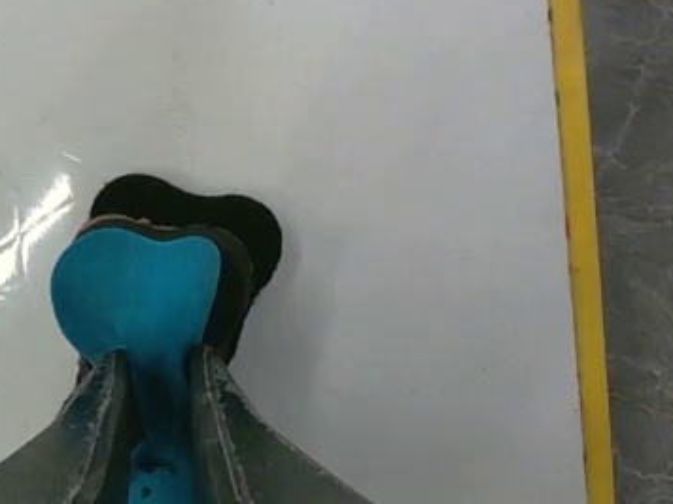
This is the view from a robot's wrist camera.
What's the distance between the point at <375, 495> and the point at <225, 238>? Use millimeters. 77 millimeters
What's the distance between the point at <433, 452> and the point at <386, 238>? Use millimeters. 50 millimeters
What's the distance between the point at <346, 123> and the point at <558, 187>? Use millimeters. 44 millimeters
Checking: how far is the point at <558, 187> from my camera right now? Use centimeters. 17.5 centimeters
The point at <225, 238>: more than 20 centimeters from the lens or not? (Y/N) N
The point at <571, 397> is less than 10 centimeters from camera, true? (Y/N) N
